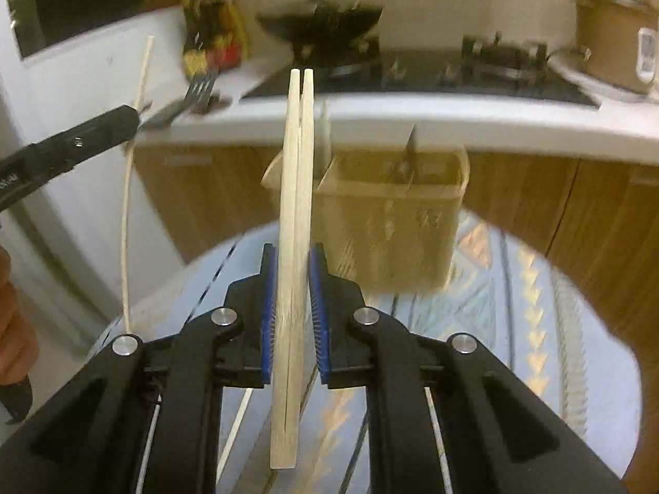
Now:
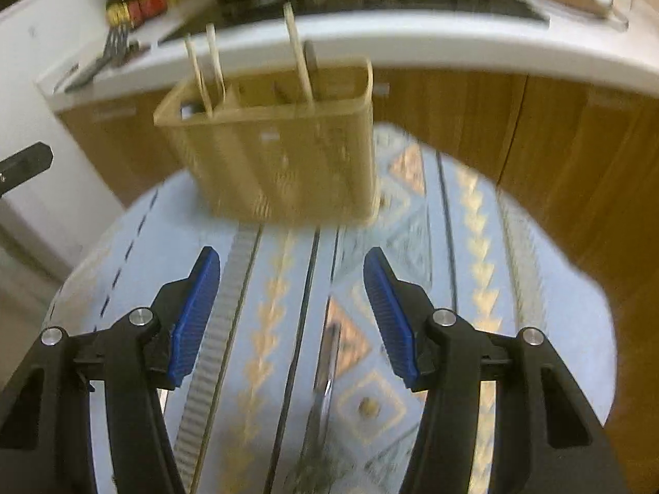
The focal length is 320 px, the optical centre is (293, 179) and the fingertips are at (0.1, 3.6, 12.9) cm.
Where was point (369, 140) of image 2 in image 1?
[456, 222]
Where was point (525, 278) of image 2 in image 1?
[570, 343]
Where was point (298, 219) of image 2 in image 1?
[380, 285]
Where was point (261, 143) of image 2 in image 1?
[361, 215]
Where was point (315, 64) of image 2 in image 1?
[414, 147]
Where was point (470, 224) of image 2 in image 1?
[527, 295]
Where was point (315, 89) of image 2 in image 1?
[410, 169]
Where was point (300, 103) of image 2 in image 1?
[401, 184]
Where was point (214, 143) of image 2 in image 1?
[320, 208]
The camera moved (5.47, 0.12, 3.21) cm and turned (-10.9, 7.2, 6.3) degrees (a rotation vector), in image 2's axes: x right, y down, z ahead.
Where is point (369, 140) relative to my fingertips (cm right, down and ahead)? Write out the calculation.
Same point in image 1: (456, 222)
Lens distortion: too large to triangulate
Depth by eye ≈ 23.7 cm
Right of the camera ≈ 5.8 cm
Down from the camera ≈ -3.0 cm
Offset = (right, down, depth) - fingertips = (5.8, -3.0, 23.7) - (0.1, 3.6, 12.9) = (5.7, -6.6, 10.8) cm
Would closing now pinch that exact spot? no
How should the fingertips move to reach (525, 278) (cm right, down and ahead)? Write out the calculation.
Same point in image 1: (570, 343)
Lens distortion: too large to triangulate
Depth by eye ≈ 22.2 cm
Right of the camera ≈ 21.0 cm
Down from the camera ≈ 9.0 cm
Offset = (right, down, depth) - fingertips = (21.0, 9.0, 22.2) - (0.1, 3.6, 12.9) = (20.9, 5.4, 9.3) cm
Would closing now pinch that exact spot? no
